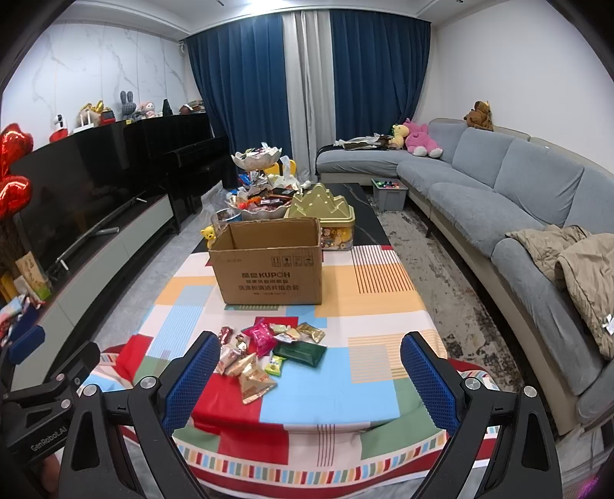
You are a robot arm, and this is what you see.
The picture puts the spot at pixel [417, 160] at a depth of 6.1 feet.
For the spot at pixel [162, 243] versus the spot at pixel [204, 189], the deeper object is the spot at pixel [204, 189].
The actual distance between the spot at pixel [296, 67] and the spot at pixel [457, 171] is close to 6.9 feet.
Out of the spot at pixel [296, 67] and the spot at pixel [457, 171], the one further from the camera is the spot at pixel [296, 67].
